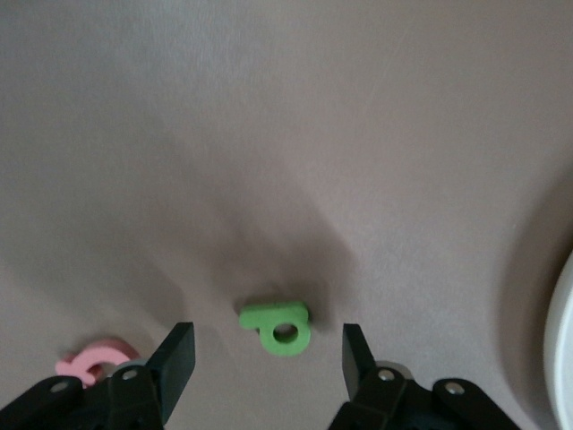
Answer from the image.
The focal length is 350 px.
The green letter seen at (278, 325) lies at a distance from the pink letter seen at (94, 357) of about 8.7 centimeters.
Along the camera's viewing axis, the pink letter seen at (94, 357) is 15.9 centimeters out.
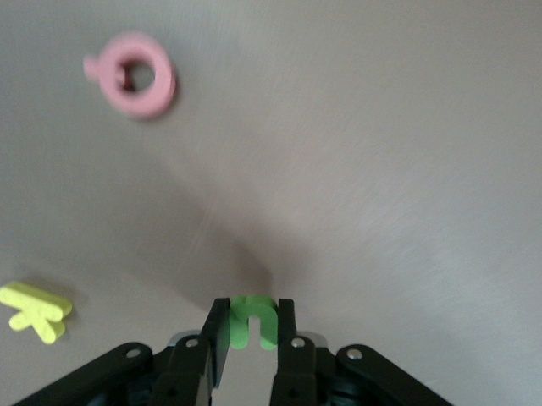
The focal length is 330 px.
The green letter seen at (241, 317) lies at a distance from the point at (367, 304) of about 6.6 centimeters.
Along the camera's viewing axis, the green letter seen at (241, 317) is 14.8 centimeters out.
